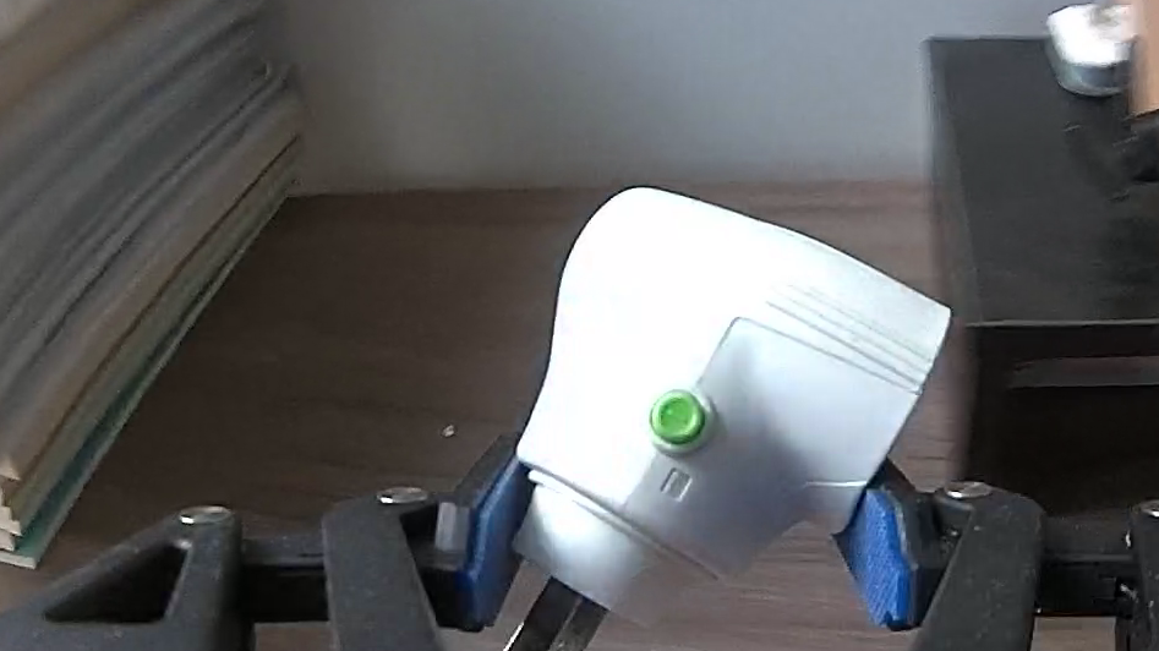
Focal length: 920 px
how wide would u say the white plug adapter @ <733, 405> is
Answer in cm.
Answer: The white plug adapter @ <733, 405> is roughly 4.6 cm across.
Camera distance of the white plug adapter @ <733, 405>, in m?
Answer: The camera is separated from the white plug adapter @ <733, 405> by 0.114 m.
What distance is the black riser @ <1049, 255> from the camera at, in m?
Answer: The distance between the lens and the black riser @ <1049, 255> is 0.234 m.
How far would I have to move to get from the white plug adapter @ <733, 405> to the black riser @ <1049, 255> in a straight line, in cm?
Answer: The Euclidean distance from the white plug adapter @ <733, 405> to the black riser @ <1049, 255> measures 15.4 cm.
